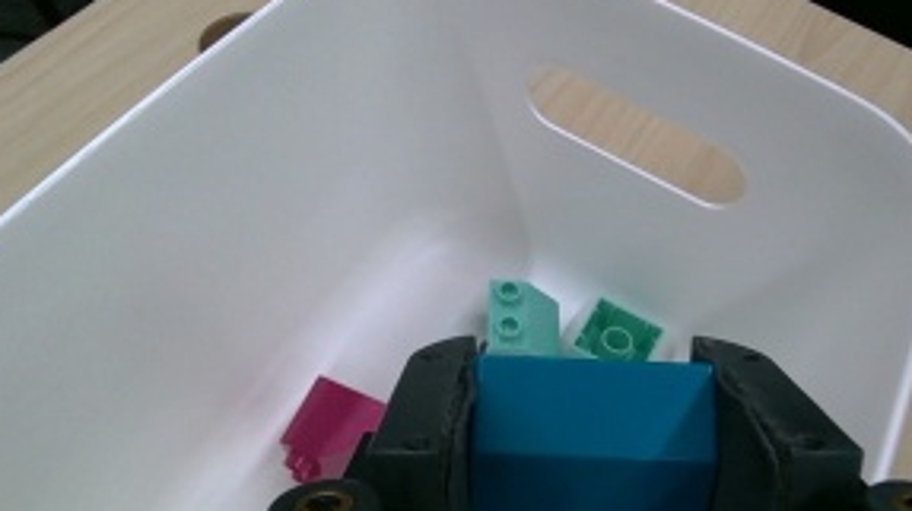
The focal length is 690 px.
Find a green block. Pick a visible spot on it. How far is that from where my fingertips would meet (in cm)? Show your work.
Where the fingertips would meet: at (586, 407), depth ≈ 11.4 cm
Green block: at (618, 338), depth ≈ 29.4 cm
Forward = object depth - fingertip depth = 29.4 - 11.4 = 18.0 cm
Right of the fingertips ≈ 2.9 cm
Down from the fingertips ≈ -1.8 cm
Straight-line distance = √(forward² + right² + down²) = √(18.0² + 2.9² + (-1.8)²) = 18.3 cm
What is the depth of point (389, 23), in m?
0.22
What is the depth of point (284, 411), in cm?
27.8
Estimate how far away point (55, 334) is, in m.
0.17
